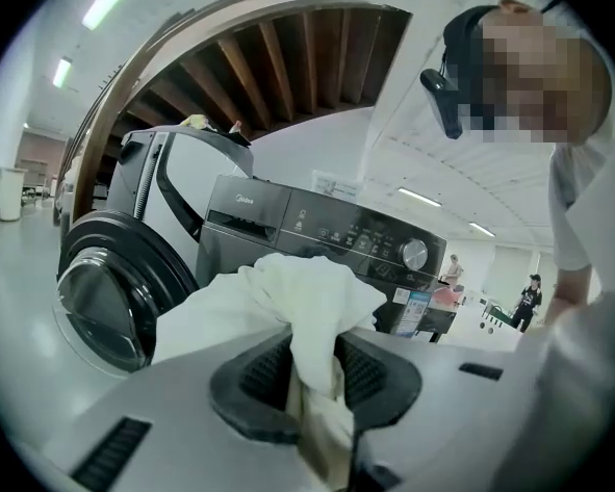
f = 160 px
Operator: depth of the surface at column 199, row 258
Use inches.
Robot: Roughly 14.0 inches.
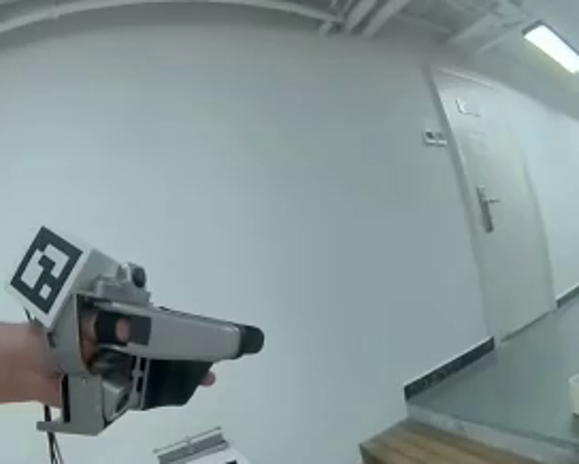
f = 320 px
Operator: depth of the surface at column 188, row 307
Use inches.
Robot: Roughly 48.8 inches.
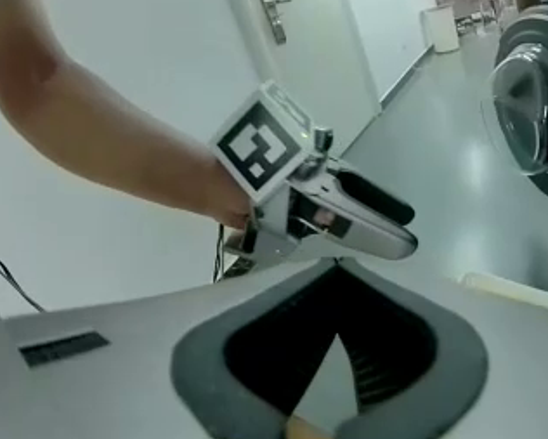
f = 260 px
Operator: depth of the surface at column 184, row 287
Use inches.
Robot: Roughly 40.8 inches.
